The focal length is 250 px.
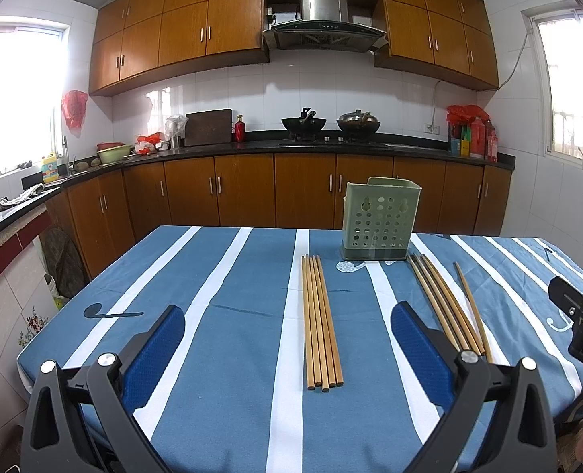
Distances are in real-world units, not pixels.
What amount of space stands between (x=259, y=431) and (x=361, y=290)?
0.825ft

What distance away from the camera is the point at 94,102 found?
4.878ft

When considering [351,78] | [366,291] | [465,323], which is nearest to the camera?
[465,323]

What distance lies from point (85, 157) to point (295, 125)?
1.85m

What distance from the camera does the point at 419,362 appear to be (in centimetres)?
7.8

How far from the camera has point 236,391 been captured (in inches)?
7.97

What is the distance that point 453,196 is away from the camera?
1506 mm

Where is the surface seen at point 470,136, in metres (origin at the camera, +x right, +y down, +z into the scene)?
(1.525, -0.846, 1.574)

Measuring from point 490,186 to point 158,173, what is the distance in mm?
2478

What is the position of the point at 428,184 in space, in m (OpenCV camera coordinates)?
(0.934, -0.352, 1.485)

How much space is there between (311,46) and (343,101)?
540 mm

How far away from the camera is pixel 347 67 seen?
65.75 inches

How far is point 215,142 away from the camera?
6.171 ft

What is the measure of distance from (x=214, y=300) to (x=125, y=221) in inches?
66.30

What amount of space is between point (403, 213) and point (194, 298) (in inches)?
14.56

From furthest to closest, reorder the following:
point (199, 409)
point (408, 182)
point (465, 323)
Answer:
point (408, 182) → point (465, 323) → point (199, 409)

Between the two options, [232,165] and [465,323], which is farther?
[232,165]

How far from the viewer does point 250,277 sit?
1.290 feet

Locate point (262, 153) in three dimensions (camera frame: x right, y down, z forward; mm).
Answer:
(-178, -504, 1445)

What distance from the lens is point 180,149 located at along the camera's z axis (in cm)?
171.5

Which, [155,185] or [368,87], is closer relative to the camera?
[155,185]

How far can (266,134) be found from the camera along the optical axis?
1905mm

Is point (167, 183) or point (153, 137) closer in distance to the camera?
point (167, 183)
